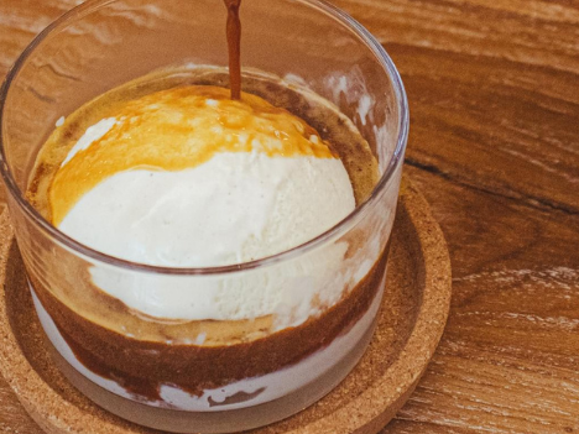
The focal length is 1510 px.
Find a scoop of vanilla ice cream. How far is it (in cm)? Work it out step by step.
Location: (207, 205)
Endpoints: (58, 171), (368, 262)
Size in pixels = sqrt((368 - 58)**2 + (262 - 171)**2) = 323 px
Physical size ~ 6.6 cm
Depth = focal length * physical size / size in pixels = 1510 * 6.6 / 323 = 30.9 cm
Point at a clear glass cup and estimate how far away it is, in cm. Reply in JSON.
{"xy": [257, 299], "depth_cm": 28.3}
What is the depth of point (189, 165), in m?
0.31
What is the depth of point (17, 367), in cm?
30.2
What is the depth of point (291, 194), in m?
0.31
